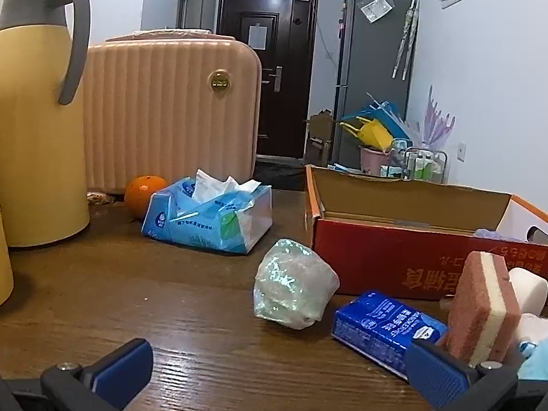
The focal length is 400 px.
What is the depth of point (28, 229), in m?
0.385
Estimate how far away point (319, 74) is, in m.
4.532
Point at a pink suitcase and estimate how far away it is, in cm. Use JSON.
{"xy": [171, 113], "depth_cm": 51.7}
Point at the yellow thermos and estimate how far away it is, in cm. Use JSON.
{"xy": [28, 113], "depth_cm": 34.2}
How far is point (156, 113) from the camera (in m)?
0.517
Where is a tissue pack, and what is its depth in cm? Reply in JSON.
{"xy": [208, 220], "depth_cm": 42.7}
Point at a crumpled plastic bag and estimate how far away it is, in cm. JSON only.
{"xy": [293, 283], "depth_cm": 29.3}
